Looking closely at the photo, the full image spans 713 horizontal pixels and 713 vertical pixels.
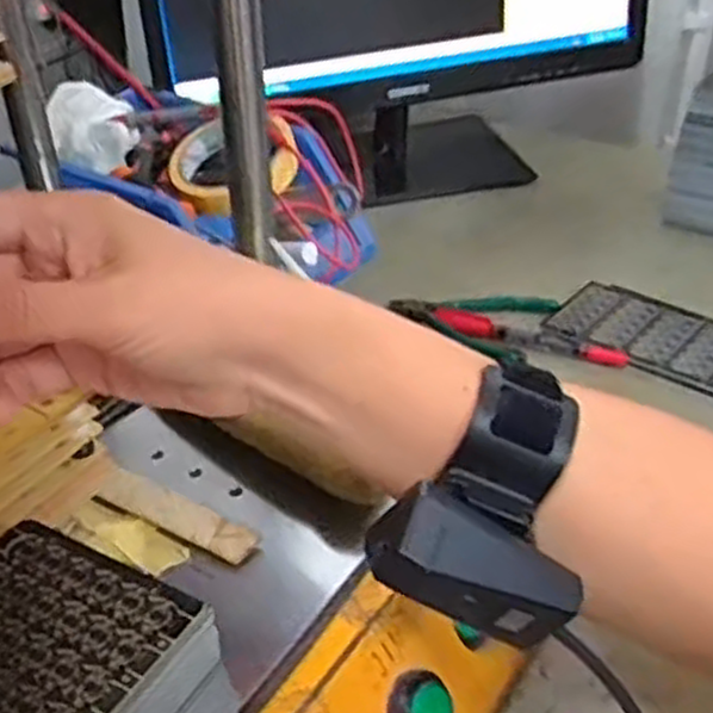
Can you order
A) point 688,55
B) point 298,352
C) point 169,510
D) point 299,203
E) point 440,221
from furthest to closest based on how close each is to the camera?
1. point 688,55
2. point 440,221
3. point 299,203
4. point 169,510
5. point 298,352

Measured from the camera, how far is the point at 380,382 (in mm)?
315

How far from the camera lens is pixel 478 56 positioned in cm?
83.9

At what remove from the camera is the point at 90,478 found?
1.390ft

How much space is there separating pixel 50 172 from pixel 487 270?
34.9cm

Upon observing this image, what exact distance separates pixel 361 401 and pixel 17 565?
0.13 m

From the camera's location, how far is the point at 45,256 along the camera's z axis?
301mm

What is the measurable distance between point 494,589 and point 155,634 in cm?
11.0

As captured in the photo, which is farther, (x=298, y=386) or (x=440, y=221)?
(x=440, y=221)

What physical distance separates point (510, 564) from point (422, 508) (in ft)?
0.12

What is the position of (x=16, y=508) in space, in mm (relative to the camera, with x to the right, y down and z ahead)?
(-134, 60, 340)

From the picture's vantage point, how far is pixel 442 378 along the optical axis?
0.32 m

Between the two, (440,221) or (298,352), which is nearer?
(298,352)

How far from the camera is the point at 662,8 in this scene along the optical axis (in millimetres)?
942

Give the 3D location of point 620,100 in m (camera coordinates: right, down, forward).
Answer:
(0.247, -0.239, 0.925)

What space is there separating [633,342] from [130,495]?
1.274 feet

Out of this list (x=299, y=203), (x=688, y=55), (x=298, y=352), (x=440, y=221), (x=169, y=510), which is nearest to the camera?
(x=298, y=352)

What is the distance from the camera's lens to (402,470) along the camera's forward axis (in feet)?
1.05

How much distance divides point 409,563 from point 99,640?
99 millimetres

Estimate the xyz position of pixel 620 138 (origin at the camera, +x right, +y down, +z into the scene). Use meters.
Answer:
(0.251, -0.205, 0.933)

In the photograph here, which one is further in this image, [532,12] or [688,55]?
[688,55]

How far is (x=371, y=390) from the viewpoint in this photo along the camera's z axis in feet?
1.03

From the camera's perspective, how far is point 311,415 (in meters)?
0.32
